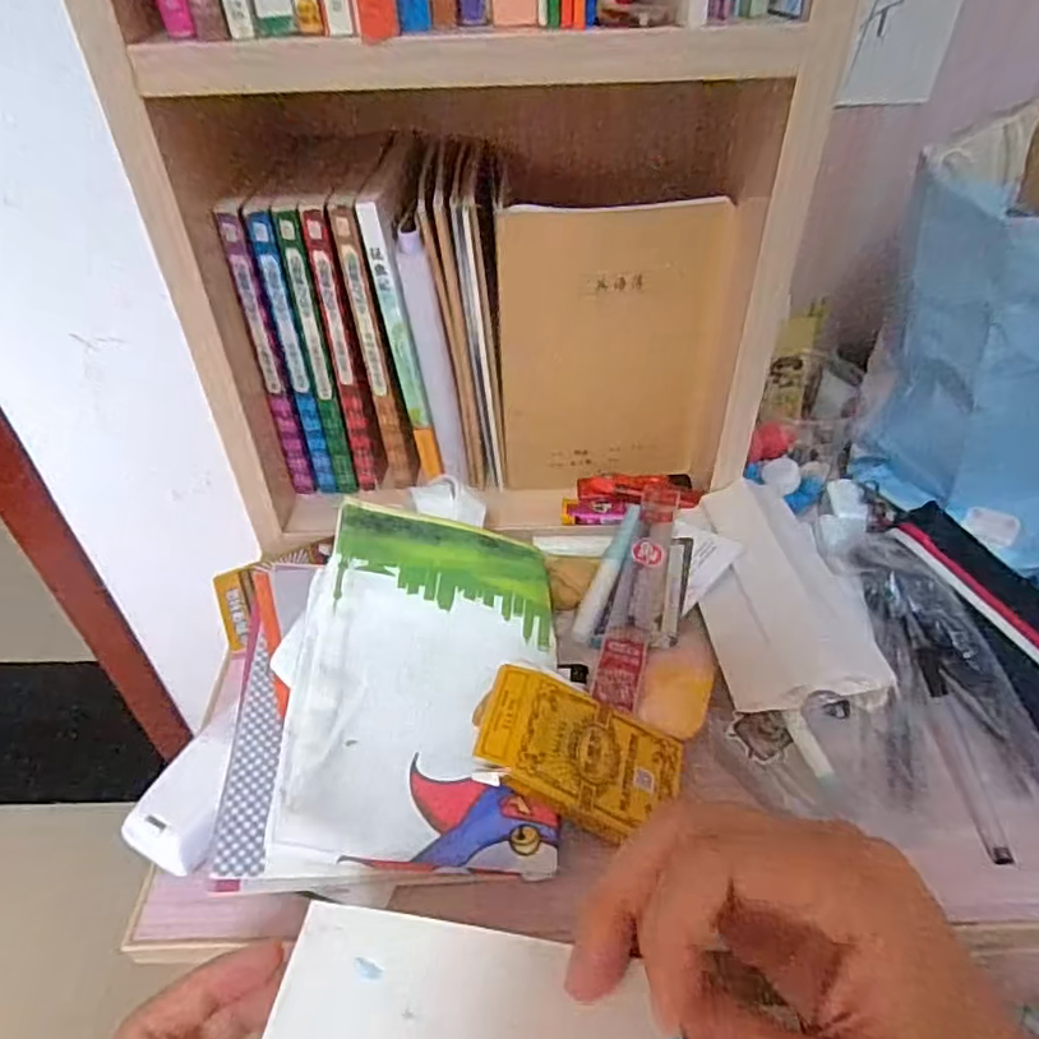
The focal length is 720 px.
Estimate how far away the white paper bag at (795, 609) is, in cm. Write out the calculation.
Opposite edges: (739, 478), (838, 697)
Actual size ≈ 14.0 cm
Size in pixels = √((838 - 739)² + (697 - 478)²) = 240 px
Distance from the camera = focal length × actual size / size in pixels = 720 × 14.0 / 240 = 42.0 cm
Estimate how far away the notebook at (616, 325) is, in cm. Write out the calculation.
Opposite edges: (620, 206), (620, 473)
Actual size ≈ 17.7 cm
Size in pixels = 473 - 206 = 267 px
Distance from the camera = focal length × actual size / size in pixels = 720 × 17.7 / 267 = 47.7 cm
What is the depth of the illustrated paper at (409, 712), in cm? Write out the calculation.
Opposite edges: (409, 512), (409, 867)
Actual size ≈ 18.5 cm
Size in pixels = 867 - 512 = 355 px
Distance from the camera = focal length × actual size / size in pixels = 720 × 18.5 / 355 = 37.5 cm
